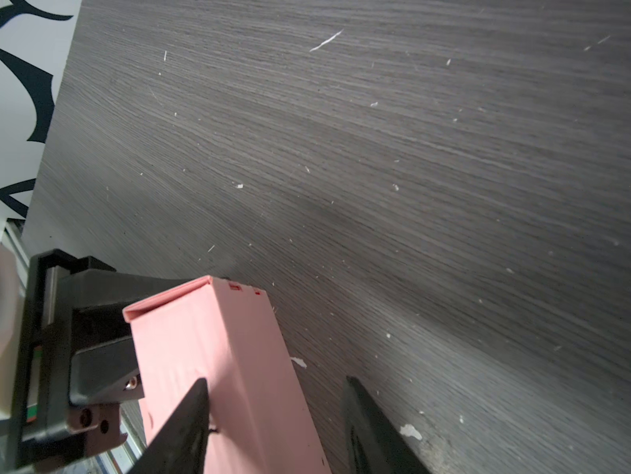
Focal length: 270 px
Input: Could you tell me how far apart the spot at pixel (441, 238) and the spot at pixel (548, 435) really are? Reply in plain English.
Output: The real-world distance between the spot at pixel (441, 238) and the spot at pixel (548, 435) is approximately 0.095 m.
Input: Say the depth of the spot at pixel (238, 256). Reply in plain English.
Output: The camera is separated from the spot at pixel (238, 256) by 0.212 m.
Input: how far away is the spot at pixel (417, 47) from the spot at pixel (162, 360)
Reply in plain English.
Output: Between the spot at pixel (162, 360) and the spot at pixel (417, 47), the distance is 0.210 m.
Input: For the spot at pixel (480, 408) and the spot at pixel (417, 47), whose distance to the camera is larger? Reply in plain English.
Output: Between the spot at pixel (480, 408) and the spot at pixel (417, 47), the greater distance from the camera belongs to the spot at pixel (417, 47).
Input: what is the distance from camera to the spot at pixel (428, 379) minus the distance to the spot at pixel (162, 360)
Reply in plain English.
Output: The distance from the camera to the spot at pixel (428, 379) minus the distance to the spot at pixel (162, 360) comes out to 0.056 m.
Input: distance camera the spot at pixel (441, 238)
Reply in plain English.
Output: The spot at pixel (441, 238) lies at roughly 0.160 m from the camera.
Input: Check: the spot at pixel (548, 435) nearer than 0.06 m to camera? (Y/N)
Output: N
